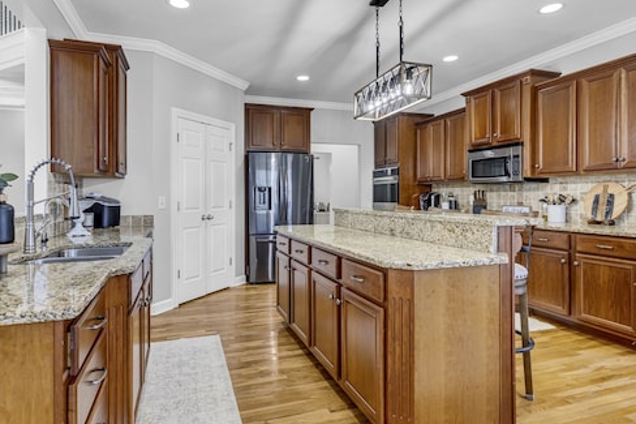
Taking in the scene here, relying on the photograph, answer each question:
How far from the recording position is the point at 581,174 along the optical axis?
3696mm

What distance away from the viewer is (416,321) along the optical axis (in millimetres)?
1715

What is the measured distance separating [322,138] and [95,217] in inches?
152

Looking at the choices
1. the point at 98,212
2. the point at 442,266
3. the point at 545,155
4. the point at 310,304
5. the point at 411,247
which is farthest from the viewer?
the point at 545,155

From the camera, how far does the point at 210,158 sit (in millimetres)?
4581

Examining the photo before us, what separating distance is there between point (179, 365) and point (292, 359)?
2.61 feet

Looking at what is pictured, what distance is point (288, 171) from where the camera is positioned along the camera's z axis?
5253 mm

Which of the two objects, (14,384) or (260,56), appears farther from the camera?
(260,56)

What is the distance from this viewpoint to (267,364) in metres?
2.75

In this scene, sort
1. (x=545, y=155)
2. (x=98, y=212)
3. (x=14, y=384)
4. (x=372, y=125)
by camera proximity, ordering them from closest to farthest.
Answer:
1. (x=14, y=384)
2. (x=98, y=212)
3. (x=545, y=155)
4. (x=372, y=125)

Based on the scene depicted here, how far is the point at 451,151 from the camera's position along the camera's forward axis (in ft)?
17.3

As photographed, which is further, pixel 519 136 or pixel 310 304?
pixel 519 136

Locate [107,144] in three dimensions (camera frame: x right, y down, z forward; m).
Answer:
(-1.66, -0.54, 2.96)

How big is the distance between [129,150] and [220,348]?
6.89ft

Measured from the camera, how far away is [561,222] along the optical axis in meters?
4.00

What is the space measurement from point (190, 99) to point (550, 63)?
3870 mm

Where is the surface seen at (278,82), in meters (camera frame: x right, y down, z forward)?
(-0.54, -1.73, 5.16)

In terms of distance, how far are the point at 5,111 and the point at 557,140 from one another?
4852 mm

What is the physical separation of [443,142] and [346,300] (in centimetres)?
387

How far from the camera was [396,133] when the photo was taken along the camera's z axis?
589 cm

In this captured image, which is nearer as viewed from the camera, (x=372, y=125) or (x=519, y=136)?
(x=519, y=136)

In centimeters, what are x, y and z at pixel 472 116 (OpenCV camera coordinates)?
(181, -113, 472)

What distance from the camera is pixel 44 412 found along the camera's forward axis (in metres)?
0.95
